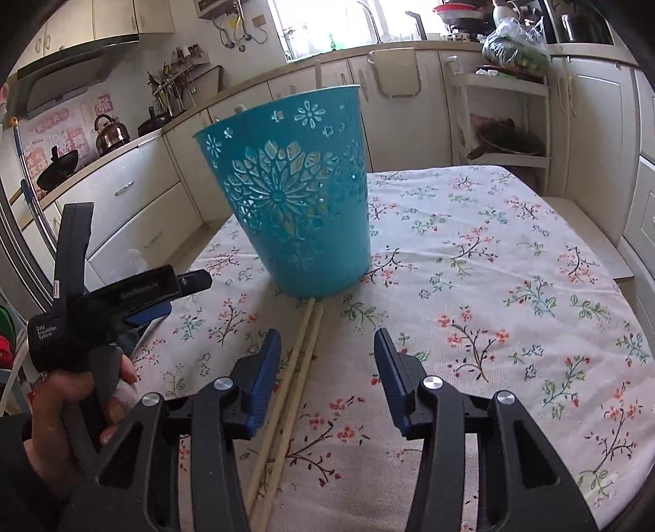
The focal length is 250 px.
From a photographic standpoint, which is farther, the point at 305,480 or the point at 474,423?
the point at 305,480

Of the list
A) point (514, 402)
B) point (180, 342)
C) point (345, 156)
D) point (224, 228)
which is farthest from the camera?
point (224, 228)

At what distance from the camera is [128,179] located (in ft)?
3.034

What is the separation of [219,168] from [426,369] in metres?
0.187

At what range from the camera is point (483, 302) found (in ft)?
0.547

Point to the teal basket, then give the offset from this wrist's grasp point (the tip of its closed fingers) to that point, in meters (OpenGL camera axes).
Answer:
(295,196), offset (-0.022, 0.085, -0.024)

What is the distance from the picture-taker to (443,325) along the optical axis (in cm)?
16.4

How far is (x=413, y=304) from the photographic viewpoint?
186 mm

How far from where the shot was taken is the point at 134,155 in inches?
36.63

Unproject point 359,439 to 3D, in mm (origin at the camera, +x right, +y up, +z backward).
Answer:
(18, -92, -118)

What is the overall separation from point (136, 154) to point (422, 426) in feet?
5.032

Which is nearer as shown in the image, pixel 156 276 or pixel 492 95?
pixel 156 276

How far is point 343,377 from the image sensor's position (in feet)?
0.503

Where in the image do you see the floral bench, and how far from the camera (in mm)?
[511,262], 187 mm

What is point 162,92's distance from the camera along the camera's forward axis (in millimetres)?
1202

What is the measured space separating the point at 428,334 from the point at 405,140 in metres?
1.006

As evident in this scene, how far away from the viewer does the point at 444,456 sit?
0.046 m

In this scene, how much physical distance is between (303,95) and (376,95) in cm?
96.5

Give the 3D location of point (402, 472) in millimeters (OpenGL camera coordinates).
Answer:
(38, -103, -96)
